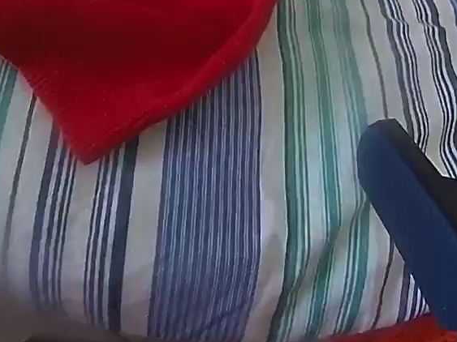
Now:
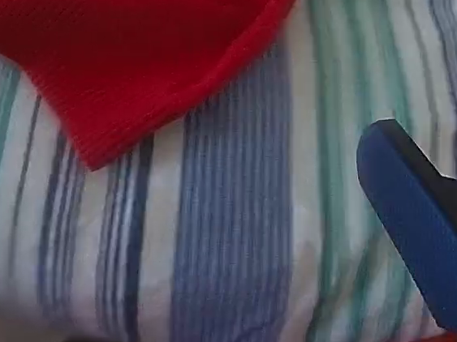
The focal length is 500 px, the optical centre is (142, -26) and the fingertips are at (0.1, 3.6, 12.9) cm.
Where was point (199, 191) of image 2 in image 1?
[178, 187]
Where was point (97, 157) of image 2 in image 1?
[89, 153]
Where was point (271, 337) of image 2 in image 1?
[240, 322]
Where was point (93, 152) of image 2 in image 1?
[85, 148]
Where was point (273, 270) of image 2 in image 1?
[244, 260]
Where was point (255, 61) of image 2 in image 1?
[230, 74]
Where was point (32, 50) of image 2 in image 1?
[29, 54]
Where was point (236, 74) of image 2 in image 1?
[213, 85]
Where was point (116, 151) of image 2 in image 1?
[105, 148]
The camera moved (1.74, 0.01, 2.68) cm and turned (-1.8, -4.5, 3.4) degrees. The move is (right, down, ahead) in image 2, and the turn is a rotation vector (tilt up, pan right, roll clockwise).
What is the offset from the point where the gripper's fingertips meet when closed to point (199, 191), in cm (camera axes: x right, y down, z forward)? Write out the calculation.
Match in image 1: (178, 187)
Lens distortion: large, but it has little effect on this depth
Corrected for the turn = (178, 187) rotated by (1.8, 4.5, -3.4) degrees = (229, 167)
Parallax in x = 229 - 199 = 30 px
Pixels from centre = 229 - 142 = 87 px
Depth = (focal length × move right - pixels from centre × move ahead) / parallax = (500 × 1.74 - 87 × 2.68) / 30 = (870 - 233.16) / 30 = 636.84 / 30 = 21.2 cm
Right of the camera ≈ 2.6 cm
Down from the camera ≈ 10.0 cm
Offset = (right, down, depth) - fingertips = (2.6, 10.0, 21.2) - (0.1, 3.6, 12.9) = (2.5, 6.4, 8.3) cm
Between the fingers? no
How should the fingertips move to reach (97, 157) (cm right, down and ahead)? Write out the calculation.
Match in image 1: (89, 153)
Lens distortion: large, but it has little effect on this depth
Corrected for the turn = (89, 153) rotated by (1.8, 4.5, -3.4) degrees = (139, 136)
Parallax in x = 139 - 97 = 42 px
Pixels from centre = 139 - 142 = -3 px
Depth = (focal length × move right - pixels from centre × move ahead) / parallax = (500 × 1.74 - (-3) × 2.68) / 42 = (870 - (-8.04)) / 42 = 878.04 / 42 = 20.9 cm
Right of the camera ≈ -1.9 cm
Down from the camera ≈ 8.1 cm
Offset = (right, down, depth) - fingertips = (-1.9, 8.1, 20.9) - (0.1, 3.6, 12.9) = (-2.0, 4.5, 8.0) cm
Between the fingers? no
